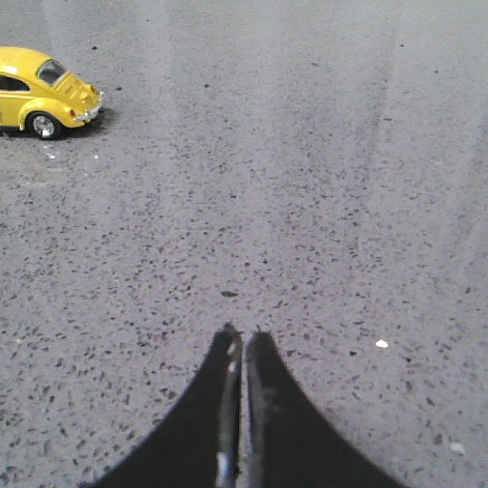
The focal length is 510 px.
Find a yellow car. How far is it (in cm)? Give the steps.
Location: (5, 86)
Opposite edges: (3, 129), (8, 47)
Size in pixels = √((8 - 3)² + (129 - 47)²) = 82 px
Real size ≈ 4.7 cm
Depth = focal length · real size / size in pixels = 510 · 4.7 / 82 = 29.2 cm
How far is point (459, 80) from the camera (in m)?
0.365
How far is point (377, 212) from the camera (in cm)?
23.3
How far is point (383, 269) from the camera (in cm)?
20.2
